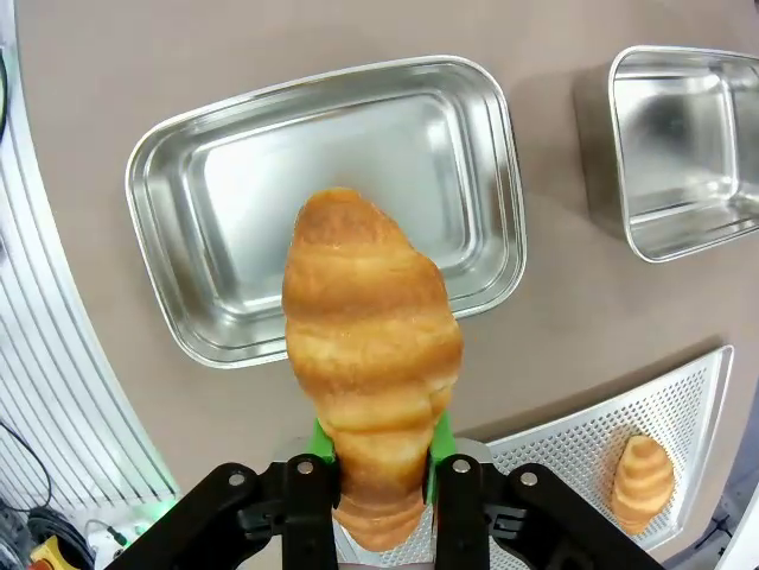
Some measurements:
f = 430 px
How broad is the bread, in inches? 1.7
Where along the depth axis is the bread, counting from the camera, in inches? 4.1
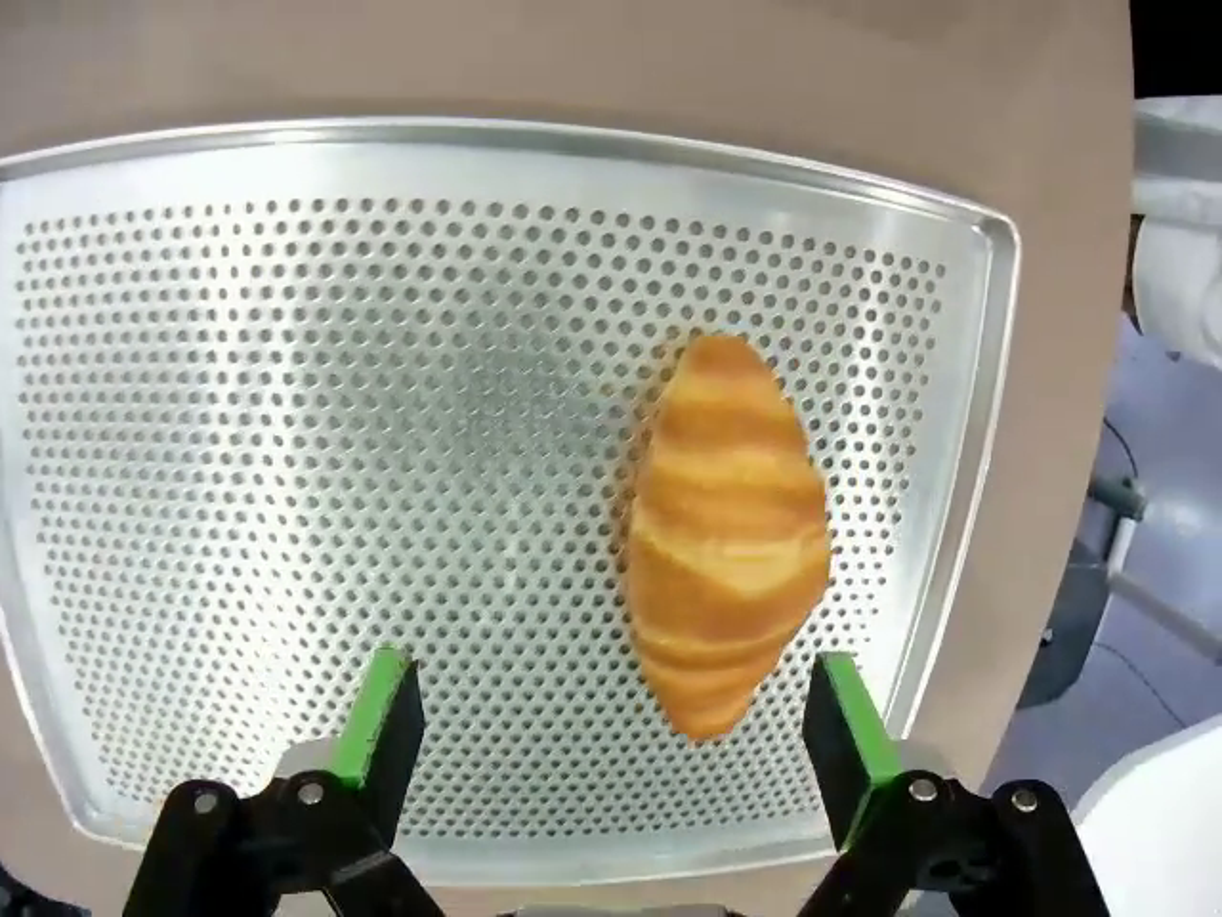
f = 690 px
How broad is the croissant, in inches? 2.6
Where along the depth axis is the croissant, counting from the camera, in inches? 7.9
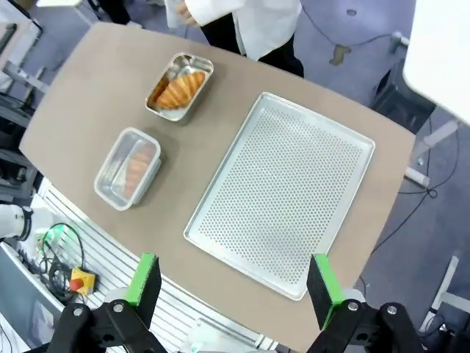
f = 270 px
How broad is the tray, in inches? 12.3
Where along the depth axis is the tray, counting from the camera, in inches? 23.5
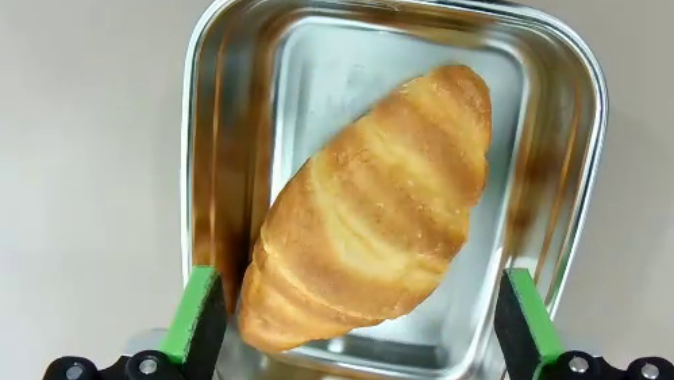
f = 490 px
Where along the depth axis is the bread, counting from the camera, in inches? 6.2
